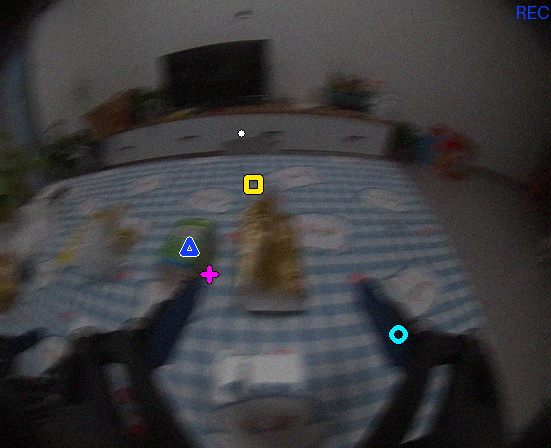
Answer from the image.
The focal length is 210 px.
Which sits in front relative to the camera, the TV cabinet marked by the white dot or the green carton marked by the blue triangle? green carton
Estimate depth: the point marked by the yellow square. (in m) 0.414
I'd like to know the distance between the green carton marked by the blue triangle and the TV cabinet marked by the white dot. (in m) 1.231
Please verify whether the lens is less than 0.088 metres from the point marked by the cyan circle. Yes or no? yes
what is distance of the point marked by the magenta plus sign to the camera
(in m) 0.266
